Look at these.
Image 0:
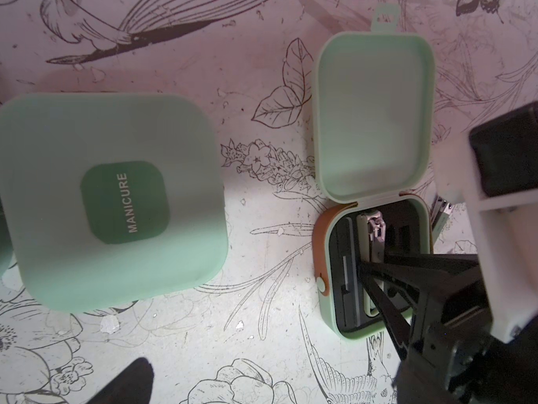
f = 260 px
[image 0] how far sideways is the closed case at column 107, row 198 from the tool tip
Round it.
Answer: Left 9 centimeters.
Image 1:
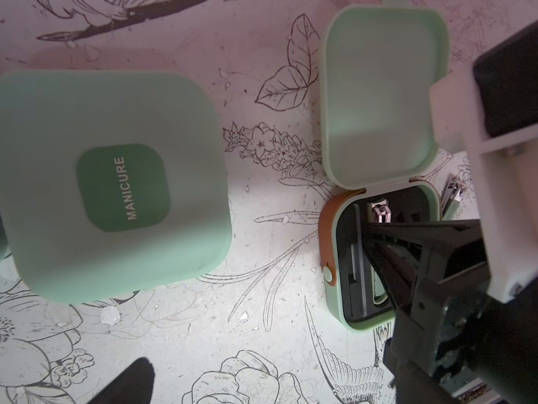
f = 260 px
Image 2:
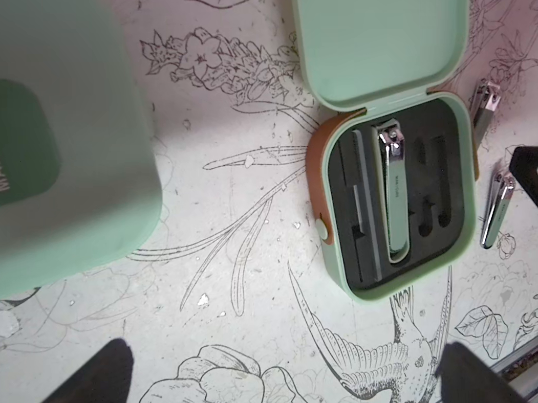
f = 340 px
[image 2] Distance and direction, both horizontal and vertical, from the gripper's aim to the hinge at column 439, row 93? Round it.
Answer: Right 9 centimeters and up 3 centimeters.
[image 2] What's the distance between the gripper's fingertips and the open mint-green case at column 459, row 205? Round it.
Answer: 18 centimeters.
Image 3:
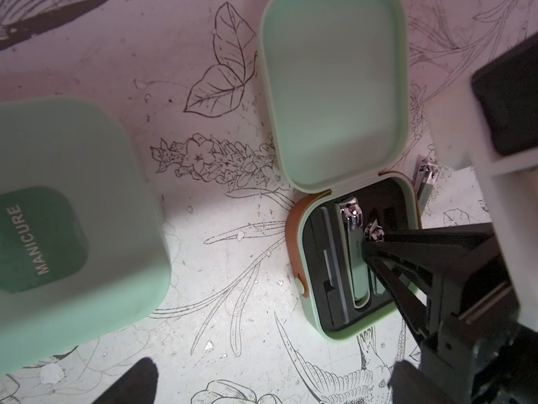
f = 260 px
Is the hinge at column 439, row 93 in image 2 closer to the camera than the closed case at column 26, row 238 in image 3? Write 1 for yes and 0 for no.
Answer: 0
